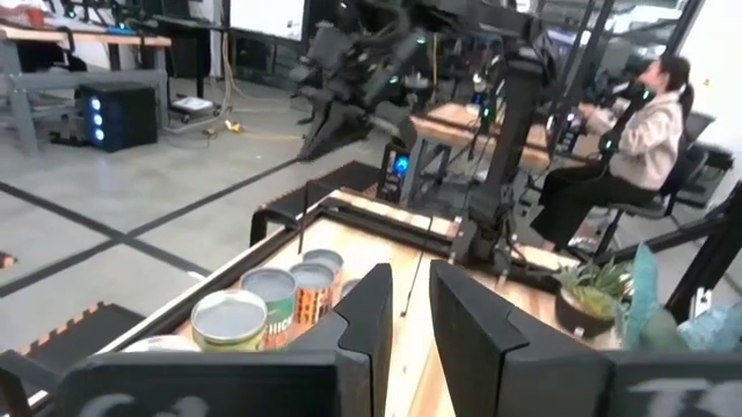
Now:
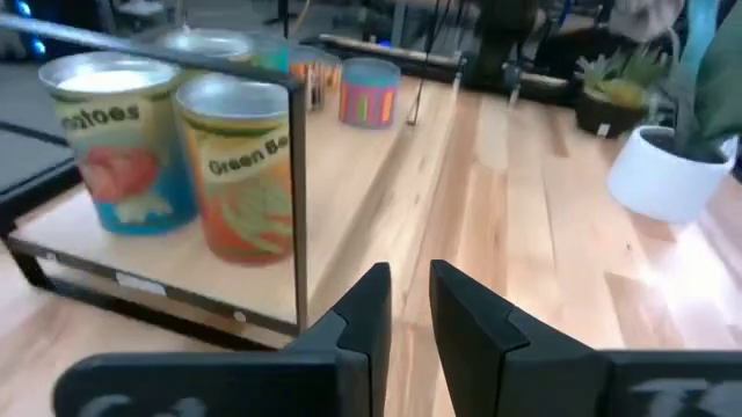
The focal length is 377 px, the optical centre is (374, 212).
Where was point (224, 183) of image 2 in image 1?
out of view
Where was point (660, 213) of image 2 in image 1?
out of view
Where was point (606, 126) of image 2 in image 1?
[581, 330]
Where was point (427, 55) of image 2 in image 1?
[429, 227]
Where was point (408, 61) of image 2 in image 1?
[411, 232]
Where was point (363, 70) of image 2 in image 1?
hidden
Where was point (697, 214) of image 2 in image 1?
out of view
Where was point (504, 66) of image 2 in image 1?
[494, 251]
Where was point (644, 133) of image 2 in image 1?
hidden
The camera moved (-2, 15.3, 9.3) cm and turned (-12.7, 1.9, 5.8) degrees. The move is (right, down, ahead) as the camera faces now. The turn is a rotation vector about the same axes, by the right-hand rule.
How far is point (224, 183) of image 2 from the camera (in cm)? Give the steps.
Match in image 1: out of view, so can't triangulate
Estimated depth ~ 19.9 cm
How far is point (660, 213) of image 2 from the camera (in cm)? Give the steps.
Match in image 1: out of view, so can't triangulate
Estimated depth ~ 41.1 cm
